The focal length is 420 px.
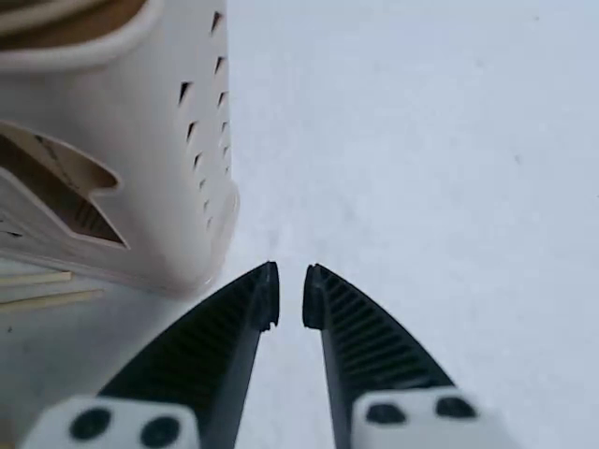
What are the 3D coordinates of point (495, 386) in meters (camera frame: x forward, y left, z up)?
(0.208, -0.098, -0.082)

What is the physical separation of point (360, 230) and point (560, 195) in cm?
12.6

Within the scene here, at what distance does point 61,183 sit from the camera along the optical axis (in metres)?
0.136

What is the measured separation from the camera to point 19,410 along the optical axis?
187 millimetres

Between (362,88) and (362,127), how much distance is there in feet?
0.104

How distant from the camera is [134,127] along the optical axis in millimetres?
92

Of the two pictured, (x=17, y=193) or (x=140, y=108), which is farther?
(x=17, y=193)

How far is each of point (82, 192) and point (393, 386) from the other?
103mm

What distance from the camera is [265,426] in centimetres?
19.3

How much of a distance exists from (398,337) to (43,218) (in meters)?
0.126

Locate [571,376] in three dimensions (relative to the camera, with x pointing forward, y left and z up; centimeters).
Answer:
(21.3, -13.9, -7.9)

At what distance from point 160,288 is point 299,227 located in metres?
0.078

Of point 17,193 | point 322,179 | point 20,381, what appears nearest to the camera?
point 17,193

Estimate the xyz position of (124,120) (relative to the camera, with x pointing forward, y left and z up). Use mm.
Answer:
(89, 35, 20)

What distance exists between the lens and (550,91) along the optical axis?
29.2 centimetres

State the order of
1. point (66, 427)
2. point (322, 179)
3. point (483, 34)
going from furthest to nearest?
point (483, 34) → point (322, 179) → point (66, 427)

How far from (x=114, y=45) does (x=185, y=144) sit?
0.154 ft

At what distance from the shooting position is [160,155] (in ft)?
0.351

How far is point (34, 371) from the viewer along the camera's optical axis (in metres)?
0.194

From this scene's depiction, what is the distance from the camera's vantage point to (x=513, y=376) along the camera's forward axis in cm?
21.1

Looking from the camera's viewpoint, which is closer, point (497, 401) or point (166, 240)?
point (166, 240)

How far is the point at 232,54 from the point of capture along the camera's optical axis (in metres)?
0.282

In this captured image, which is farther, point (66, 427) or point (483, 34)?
point (483, 34)
